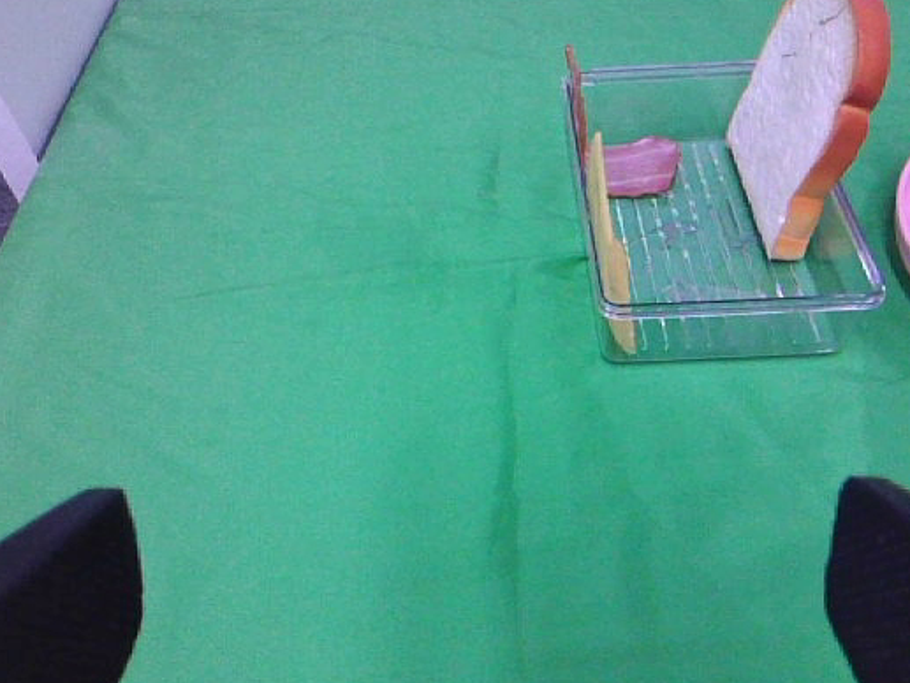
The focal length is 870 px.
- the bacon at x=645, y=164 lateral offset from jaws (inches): right: 4
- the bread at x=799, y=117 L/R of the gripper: right
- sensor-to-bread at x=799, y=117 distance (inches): 18
